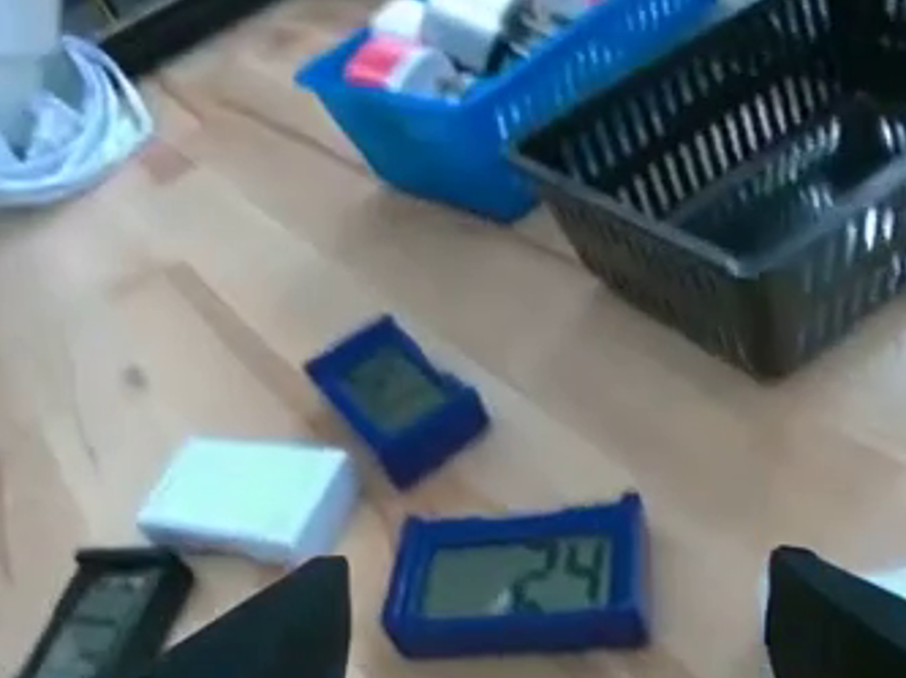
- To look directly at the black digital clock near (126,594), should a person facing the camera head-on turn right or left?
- Right.
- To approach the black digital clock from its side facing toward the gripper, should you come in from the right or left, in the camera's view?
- Right.
